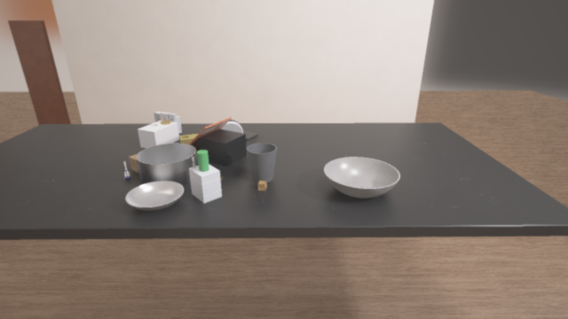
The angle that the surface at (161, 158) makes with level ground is 90°.
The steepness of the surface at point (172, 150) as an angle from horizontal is 90°.
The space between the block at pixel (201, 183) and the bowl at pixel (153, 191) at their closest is 2.0 centimetres.
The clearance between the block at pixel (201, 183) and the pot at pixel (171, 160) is 5.6 centimetres.
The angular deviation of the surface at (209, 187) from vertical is 0°.
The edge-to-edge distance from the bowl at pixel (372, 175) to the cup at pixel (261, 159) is 13.1 centimetres.
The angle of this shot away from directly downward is 67°.
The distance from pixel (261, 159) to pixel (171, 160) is 30.5 centimetres.
